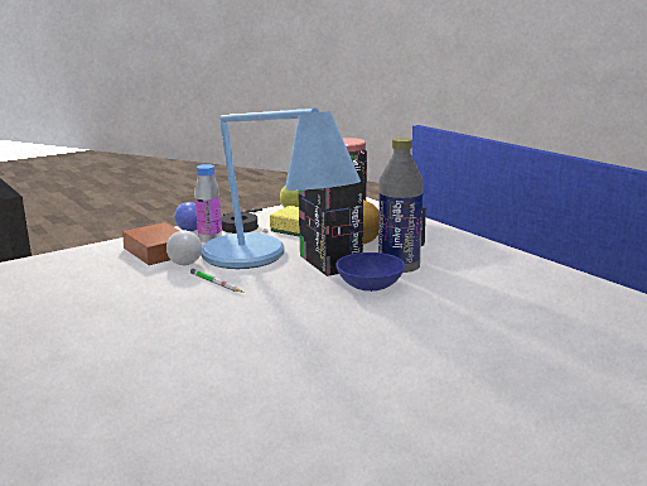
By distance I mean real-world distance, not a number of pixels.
dist point (298, 184) to point (163, 245) ... 39.3 cm
camera depth of the bottle located at (401, 206) ... 107.5 cm
nearer of the ball located at (186, 216) and point (391, 270) ... Point (391, 270)
closer one (the box located at (332, 224), point (298, 184)) ... Point (298, 184)
